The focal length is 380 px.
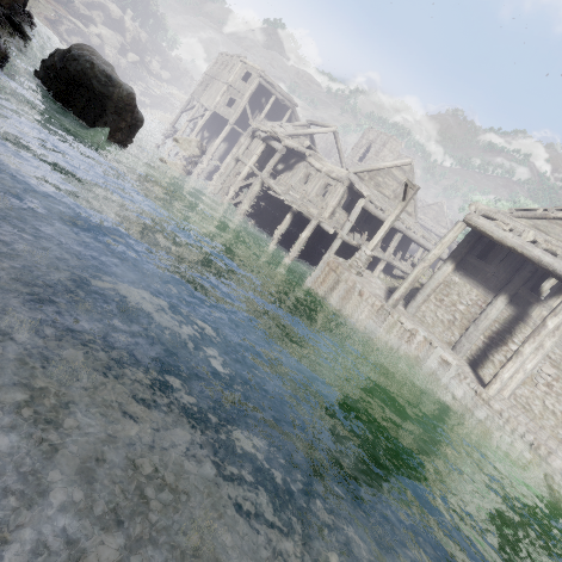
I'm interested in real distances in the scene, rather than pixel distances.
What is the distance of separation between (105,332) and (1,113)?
10.1 metres

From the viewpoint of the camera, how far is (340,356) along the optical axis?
39.0ft

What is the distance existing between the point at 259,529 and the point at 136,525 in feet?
5.06

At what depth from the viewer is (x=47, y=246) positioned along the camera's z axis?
23.4 feet

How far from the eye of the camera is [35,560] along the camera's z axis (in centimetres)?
311

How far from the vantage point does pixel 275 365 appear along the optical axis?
874cm

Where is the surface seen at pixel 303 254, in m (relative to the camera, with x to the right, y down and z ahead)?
(1.37, -1.61, 22.01)

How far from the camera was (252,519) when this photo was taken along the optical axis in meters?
4.76

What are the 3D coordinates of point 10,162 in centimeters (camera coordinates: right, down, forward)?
(-642, -286, 933)

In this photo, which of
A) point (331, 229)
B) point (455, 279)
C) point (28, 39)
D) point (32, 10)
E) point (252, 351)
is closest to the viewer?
point (252, 351)

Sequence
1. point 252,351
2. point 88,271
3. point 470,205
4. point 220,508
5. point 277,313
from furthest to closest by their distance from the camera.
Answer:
point 470,205, point 277,313, point 252,351, point 88,271, point 220,508

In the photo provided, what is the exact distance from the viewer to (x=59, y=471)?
3.78 m

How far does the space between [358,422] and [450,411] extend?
233 inches

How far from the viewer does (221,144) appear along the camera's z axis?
39.5 metres

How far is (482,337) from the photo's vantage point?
15246 mm

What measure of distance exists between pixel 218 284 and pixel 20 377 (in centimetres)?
690

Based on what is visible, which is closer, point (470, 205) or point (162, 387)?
point (162, 387)

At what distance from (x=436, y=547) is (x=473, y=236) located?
12578 mm

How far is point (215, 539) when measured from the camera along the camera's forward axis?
14.0 ft

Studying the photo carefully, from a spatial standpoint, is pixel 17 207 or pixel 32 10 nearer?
pixel 17 207

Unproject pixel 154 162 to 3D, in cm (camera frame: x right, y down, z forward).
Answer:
(-718, -685, 2186)

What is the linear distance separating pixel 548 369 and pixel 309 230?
1212 cm

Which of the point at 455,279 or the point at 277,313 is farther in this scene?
the point at 455,279
